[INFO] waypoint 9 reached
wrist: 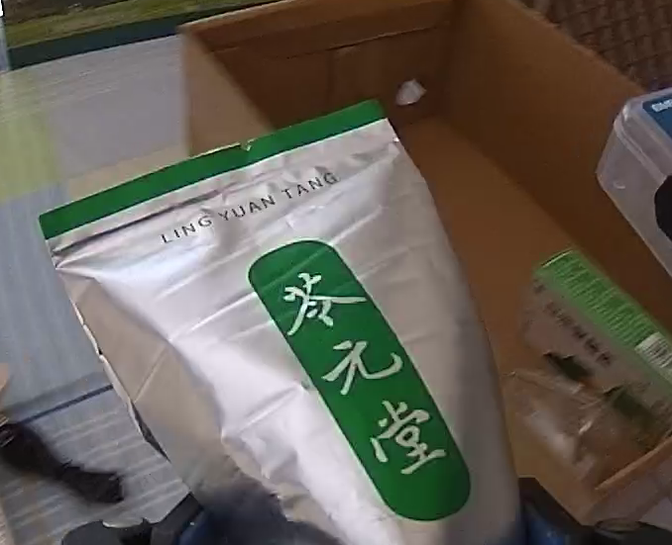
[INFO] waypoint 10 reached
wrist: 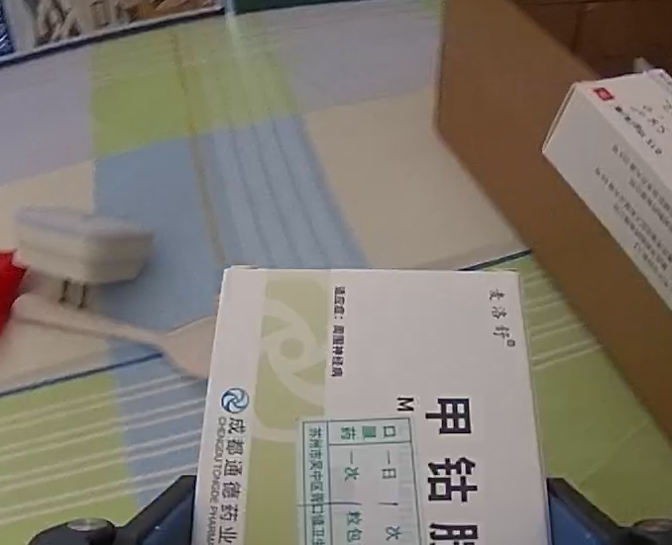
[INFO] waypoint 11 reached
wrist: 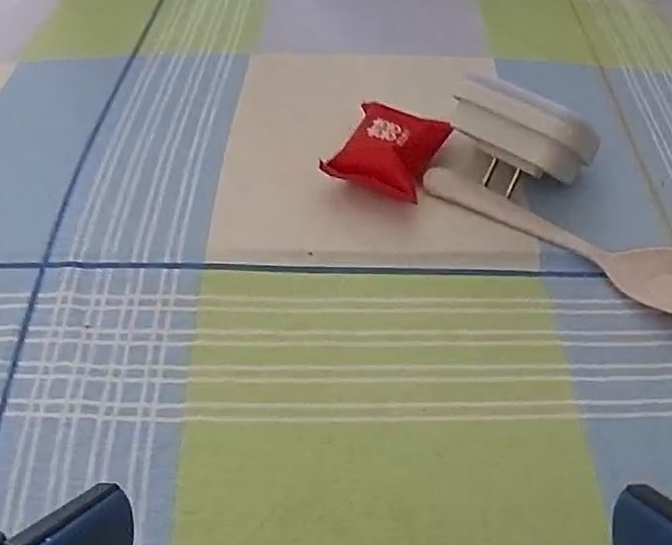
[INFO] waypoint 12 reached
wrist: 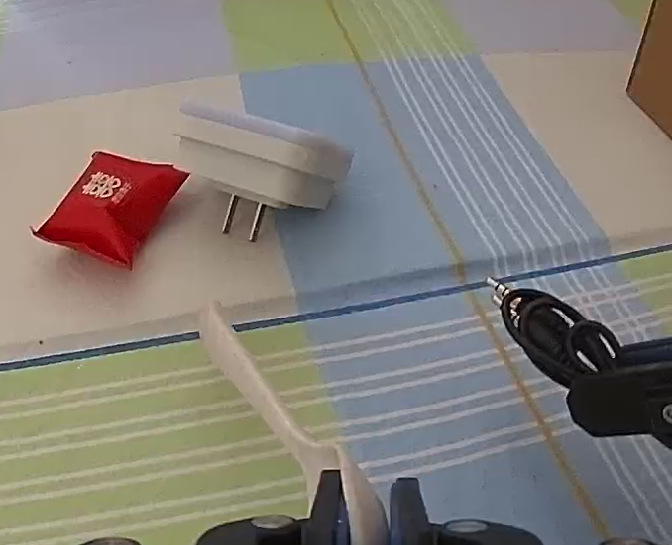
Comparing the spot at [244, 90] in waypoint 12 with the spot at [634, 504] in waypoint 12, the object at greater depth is the spot at [244, 90] in waypoint 12.
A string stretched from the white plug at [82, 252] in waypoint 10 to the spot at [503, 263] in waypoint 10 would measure 9.0 inches.
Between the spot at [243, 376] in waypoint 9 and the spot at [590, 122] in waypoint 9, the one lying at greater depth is the spot at [590, 122] in waypoint 9.
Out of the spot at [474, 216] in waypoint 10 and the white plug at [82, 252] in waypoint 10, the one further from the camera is the spot at [474, 216] in waypoint 10.
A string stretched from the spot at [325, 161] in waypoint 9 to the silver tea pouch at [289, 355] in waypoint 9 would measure 1.9 inches.
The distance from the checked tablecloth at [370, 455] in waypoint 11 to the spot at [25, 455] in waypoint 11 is 4.9 inches.
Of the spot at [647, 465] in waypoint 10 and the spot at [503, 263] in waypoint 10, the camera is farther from the spot at [503, 263] in waypoint 10.
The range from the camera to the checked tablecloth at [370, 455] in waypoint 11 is 9.9 inches.
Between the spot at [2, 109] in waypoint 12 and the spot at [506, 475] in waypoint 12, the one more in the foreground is the spot at [506, 475] in waypoint 12.
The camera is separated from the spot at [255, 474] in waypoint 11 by 9.6 inches.
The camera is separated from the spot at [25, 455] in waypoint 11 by 9.6 inches.
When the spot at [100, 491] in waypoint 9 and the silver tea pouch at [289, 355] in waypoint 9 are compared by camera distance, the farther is the spot at [100, 491] in waypoint 9.
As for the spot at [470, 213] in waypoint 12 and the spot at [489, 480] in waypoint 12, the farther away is the spot at [470, 213] in waypoint 12.
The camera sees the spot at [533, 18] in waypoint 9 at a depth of 17.5 inches.
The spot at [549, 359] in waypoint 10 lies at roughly 14.3 inches from the camera.
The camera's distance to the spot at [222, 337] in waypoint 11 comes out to 11.2 inches.
